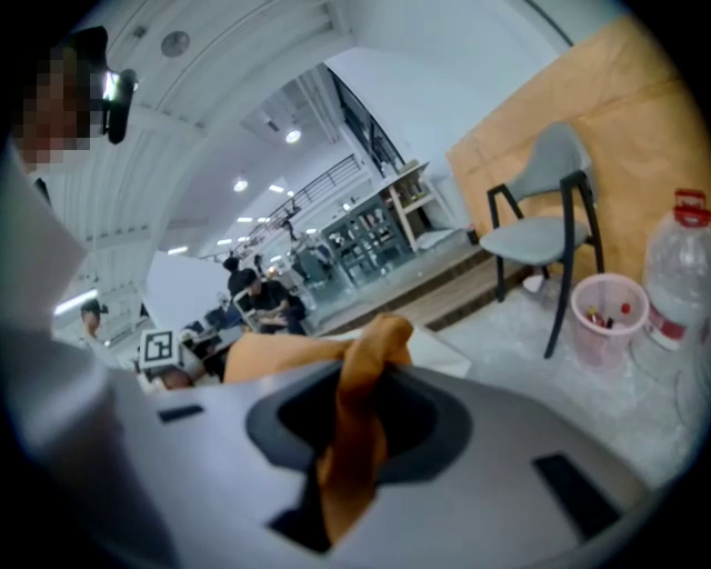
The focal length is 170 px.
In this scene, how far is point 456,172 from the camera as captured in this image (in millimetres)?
1134

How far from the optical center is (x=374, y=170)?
5.254 metres

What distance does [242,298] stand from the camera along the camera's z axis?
6.564 ft

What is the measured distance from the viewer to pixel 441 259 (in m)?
1.348

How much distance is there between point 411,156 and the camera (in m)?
1.910

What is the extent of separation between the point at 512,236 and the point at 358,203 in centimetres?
151.0

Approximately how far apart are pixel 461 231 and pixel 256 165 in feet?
26.119

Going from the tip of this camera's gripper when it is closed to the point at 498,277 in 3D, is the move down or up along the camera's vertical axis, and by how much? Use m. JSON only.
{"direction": "up", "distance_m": 0.064}

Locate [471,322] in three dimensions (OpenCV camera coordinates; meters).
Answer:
(0.658, 0.257, 0.860)

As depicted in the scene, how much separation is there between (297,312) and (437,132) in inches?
86.68

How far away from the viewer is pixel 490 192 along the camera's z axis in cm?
63.4

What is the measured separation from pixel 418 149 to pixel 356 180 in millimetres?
5377

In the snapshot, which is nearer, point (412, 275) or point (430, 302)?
point (430, 302)

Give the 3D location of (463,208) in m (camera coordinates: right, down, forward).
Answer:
(0.945, -0.643, 1.309)

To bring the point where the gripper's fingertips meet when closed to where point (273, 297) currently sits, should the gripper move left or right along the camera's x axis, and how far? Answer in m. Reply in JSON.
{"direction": "left", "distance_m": 0.869}

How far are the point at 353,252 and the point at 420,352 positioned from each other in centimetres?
240.7

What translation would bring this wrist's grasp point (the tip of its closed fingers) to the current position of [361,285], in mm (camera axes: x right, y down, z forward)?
(28, 8, 1631)

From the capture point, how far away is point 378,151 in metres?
4.155

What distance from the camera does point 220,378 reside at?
19.3 centimetres

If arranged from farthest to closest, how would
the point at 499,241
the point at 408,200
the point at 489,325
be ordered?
the point at 408,200, the point at 489,325, the point at 499,241

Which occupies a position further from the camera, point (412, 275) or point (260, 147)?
point (260, 147)

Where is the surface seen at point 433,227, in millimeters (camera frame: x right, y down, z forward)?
(1080, -757, 2261)

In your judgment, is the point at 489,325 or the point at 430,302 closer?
the point at 489,325

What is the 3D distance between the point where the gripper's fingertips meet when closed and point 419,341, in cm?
17.7

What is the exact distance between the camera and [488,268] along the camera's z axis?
3.273 feet

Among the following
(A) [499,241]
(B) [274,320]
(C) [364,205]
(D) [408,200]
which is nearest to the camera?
(A) [499,241]

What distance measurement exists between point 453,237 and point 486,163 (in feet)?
2.305
